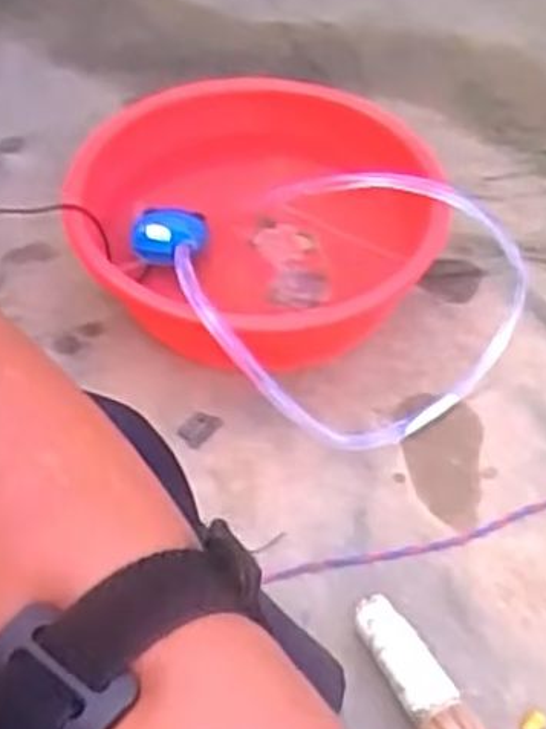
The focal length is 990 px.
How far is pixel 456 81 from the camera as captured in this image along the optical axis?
1.305 m

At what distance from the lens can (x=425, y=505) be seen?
906mm

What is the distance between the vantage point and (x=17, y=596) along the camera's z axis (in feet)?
0.763

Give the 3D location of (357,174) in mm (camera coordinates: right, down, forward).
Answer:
(86, -192, 1004)

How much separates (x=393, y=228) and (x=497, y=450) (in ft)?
0.891

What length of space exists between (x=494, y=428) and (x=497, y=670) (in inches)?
9.92

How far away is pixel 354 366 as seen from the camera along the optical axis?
1021 mm

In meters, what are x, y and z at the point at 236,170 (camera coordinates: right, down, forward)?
(-0.039, -0.218, 1.128)

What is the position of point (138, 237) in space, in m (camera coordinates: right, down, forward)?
(-0.136, -0.130, 1.035)

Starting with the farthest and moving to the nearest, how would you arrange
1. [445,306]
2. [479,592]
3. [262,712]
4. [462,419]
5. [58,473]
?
[445,306] → [462,419] → [479,592] → [58,473] → [262,712]

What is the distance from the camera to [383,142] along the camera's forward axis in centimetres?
111.1

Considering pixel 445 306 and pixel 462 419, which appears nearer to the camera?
pixel 462 419

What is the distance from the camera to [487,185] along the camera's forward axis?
1179mm

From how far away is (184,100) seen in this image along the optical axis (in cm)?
110.9

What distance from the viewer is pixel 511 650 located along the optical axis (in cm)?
79.9

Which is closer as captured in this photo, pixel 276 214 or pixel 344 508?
pixel 344 508

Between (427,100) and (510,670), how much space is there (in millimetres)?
791

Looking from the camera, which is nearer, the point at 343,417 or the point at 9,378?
the point at 9,378

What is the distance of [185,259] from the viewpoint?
39.18 inches

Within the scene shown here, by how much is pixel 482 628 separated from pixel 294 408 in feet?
0.850

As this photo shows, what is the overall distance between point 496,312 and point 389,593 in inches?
13.67

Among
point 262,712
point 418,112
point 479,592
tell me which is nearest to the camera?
point 262,712

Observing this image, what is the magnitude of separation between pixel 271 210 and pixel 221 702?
903mm
